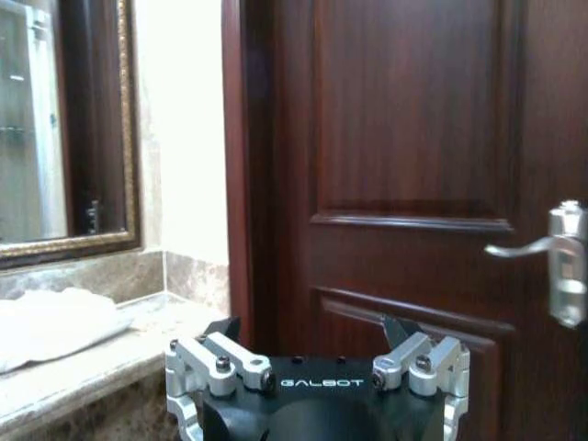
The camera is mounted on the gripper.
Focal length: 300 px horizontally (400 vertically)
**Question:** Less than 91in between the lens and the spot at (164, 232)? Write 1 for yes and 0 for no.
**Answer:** 1

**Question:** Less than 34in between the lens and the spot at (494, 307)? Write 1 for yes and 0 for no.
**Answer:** 1

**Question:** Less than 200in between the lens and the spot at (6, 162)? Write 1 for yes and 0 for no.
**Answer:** 1

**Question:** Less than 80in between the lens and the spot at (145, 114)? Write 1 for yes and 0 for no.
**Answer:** 1

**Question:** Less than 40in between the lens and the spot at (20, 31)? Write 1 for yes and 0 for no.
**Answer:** 0

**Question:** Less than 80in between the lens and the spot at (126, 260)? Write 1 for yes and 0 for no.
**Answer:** 1

